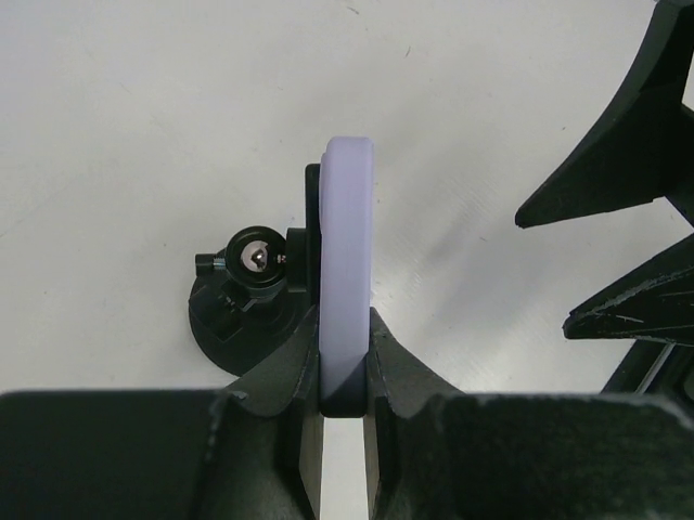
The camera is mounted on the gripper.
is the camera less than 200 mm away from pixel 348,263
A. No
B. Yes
B. Yes
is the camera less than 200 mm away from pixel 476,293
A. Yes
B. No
B. No
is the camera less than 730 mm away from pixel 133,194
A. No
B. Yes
B. Yes
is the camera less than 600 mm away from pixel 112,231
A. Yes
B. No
A. Yes
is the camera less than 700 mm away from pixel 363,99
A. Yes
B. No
A. Yes
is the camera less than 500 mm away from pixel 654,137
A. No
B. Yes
B. Yes
